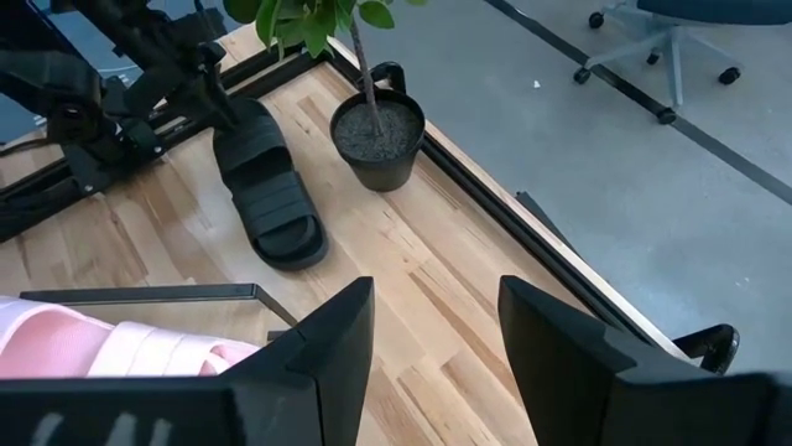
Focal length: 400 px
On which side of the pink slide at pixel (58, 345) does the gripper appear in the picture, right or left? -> right
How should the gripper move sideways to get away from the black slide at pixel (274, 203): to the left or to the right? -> right
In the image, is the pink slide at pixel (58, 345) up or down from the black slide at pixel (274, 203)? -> down
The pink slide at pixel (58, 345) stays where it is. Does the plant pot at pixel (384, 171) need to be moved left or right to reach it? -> left
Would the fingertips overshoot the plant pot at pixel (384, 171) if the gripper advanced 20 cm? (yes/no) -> No.
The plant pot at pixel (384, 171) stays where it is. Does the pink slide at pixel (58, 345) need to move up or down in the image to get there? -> up
